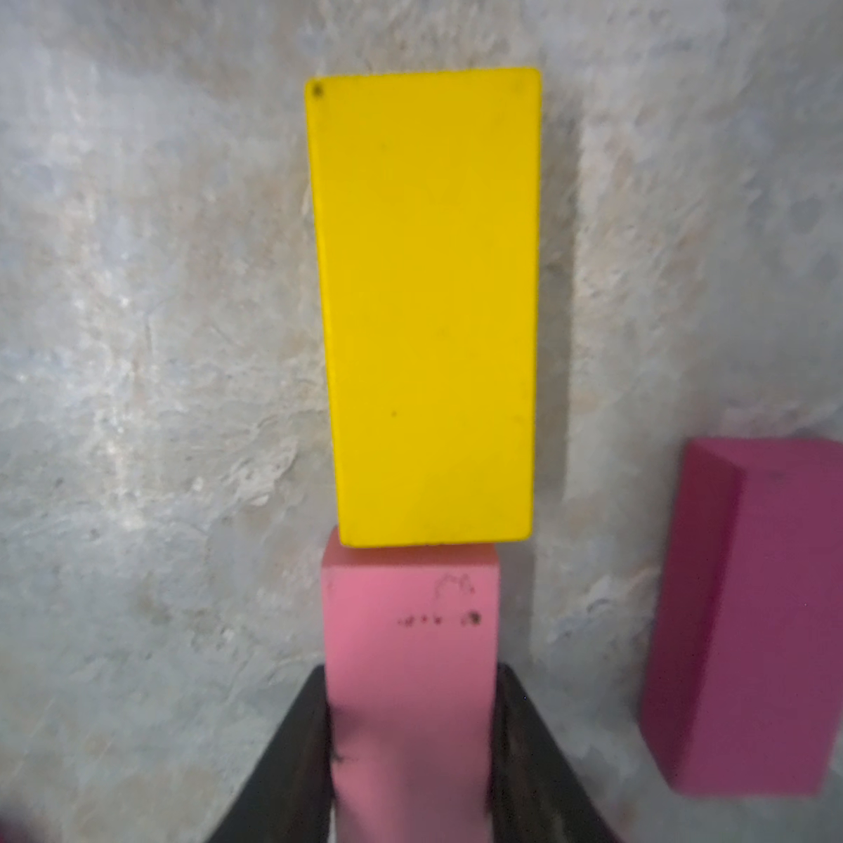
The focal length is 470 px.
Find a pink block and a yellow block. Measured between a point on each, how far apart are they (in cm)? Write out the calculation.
Pink block: at (409, 601), depth ≈ 7.5 cm
Yellow block: at (451, 308), depth ≈ 6.6 cm
Difference in the image plane ≈ 4.2 cm
Depth difference = 7.5 - 6.6 = 0.9 cm
Distance = sqrt(difference in the image plane^2 + depth difference^2) = sqrt(4.2^2 + 0.9^2) = 4.3 cm
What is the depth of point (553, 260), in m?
0.08
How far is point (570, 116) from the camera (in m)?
0.07
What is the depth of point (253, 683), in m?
0.10
